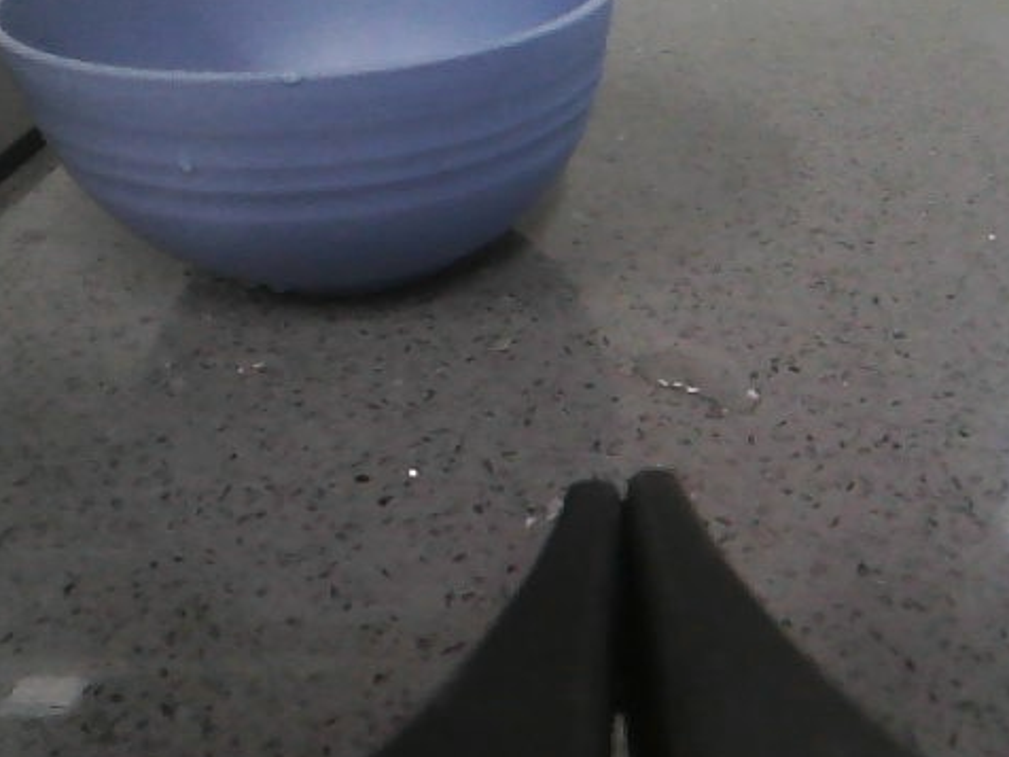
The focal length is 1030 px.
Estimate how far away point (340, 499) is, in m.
0.20
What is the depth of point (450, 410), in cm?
22.8
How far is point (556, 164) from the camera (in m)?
0.26
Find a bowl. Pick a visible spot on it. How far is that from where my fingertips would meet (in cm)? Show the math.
Where the fingertips would meet: pixel (637, 552), depth ≈ 11.7 cm
Bowl: pixel (310, 102), depth ≈ 20.5 cm
Forward = object depth - fingertip depth = 20.5 - 11.7 = 8.8 cm
Right of the fingertips ≈ -6.4 cm
Down from the fingertips ≈ -6.5 cm
Total distance = √(forward² + right² + down²) = √(8.8² + (-6.4)² + (-6.5)²) = 12.7 cm
